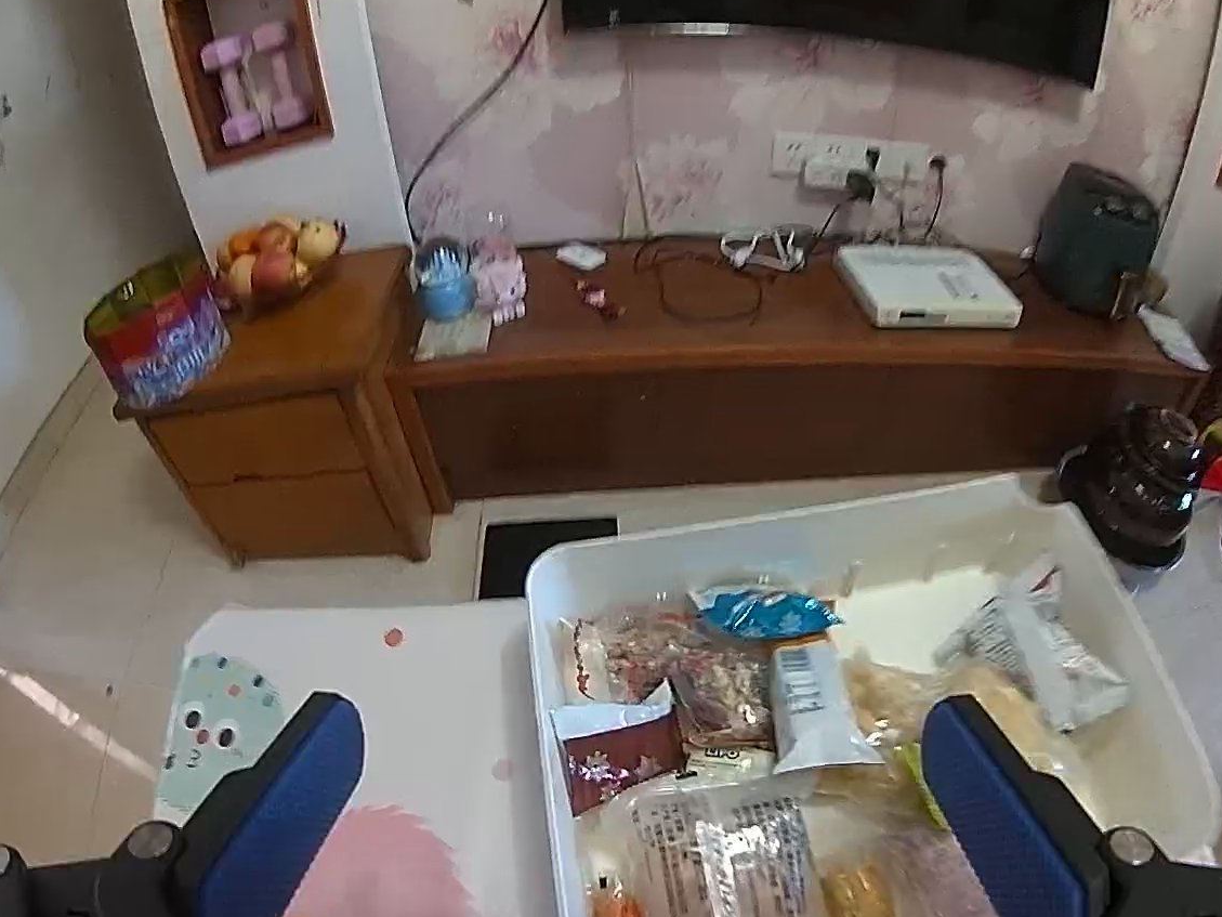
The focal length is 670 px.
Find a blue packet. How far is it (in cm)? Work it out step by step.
Location: (744, 611)
Opposite edges: (698, 612), (832, 612)
Apparent size = 832 - 698 = 134 px
True size ~ 7.4 cm
Depth = focal length * true size / apparent size = 670 * 7.4 / 134 = 37.0 cm
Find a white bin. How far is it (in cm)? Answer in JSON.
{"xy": [918, 557], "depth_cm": 38.8}
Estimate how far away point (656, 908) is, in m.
0.255
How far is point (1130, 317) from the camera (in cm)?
117.9
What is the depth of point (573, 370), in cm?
108.1
